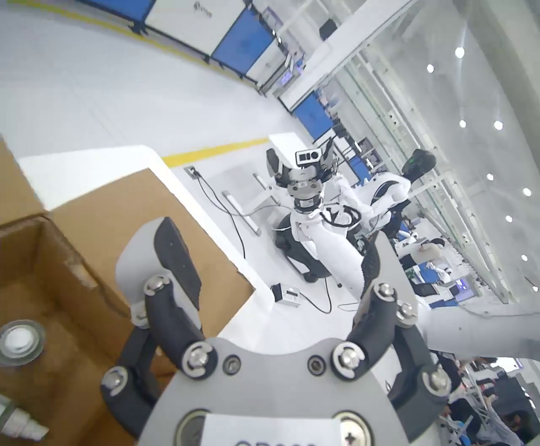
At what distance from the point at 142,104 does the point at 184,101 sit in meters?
0.67

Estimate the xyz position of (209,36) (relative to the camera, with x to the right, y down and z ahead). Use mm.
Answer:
(-1006, -2842, 2919)

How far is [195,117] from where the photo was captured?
2.15m

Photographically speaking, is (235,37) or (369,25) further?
(369,25)

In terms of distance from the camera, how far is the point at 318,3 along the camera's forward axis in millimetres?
5448

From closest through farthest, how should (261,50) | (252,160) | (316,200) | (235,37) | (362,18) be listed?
1. (316,200)
2. (252,160)
3. (235,37)
4. (261,50)
5. (362,18)

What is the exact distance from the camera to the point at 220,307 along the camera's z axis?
262mm

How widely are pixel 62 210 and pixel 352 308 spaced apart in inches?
109.28

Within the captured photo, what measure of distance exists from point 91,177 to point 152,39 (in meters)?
3.04

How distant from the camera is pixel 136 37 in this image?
6.698 feet

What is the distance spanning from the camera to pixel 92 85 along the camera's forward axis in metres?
1.30

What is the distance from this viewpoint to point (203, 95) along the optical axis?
2.62m

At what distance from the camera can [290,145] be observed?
5.483 ft

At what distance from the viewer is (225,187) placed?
6.165 ft

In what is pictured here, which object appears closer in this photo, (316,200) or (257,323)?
(316,200)

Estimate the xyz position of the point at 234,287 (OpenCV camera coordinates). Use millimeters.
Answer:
(-56, 90, 281)

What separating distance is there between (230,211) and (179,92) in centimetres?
157.6

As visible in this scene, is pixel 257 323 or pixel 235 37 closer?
pixel 257 323

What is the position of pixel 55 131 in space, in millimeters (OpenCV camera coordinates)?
(-1152, -482, 969)

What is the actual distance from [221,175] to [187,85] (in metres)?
1.44

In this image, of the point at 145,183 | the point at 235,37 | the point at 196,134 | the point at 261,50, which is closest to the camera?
the point at 145,183

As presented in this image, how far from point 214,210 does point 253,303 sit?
1.14 m

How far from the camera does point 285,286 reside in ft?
5.30
